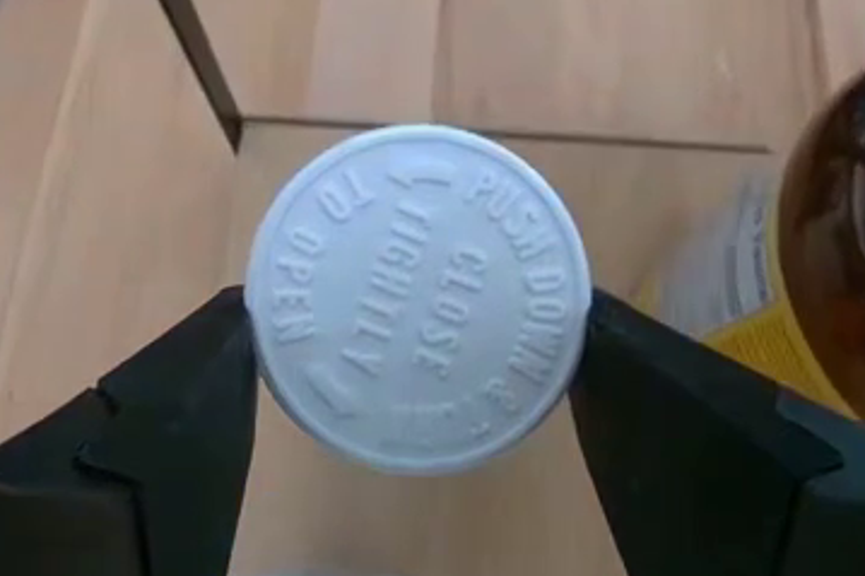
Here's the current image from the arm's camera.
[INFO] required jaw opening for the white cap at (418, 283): 4.3 centimetres
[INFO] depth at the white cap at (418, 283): 9.9 centimetres
